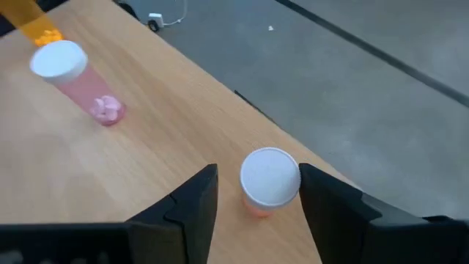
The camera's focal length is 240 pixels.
Looking at the red bottle at column 269, row 180, how wide is it?
25 mm
Is the pink bottle at column 74, row 76 nearer to the camera than the red bottle at column 269, row 180, or the other way round?
The red bottle
Kindly provide the distance between the red bottle at column 269, row 180 and the pink bottle at column 74, row 76.
119 mm
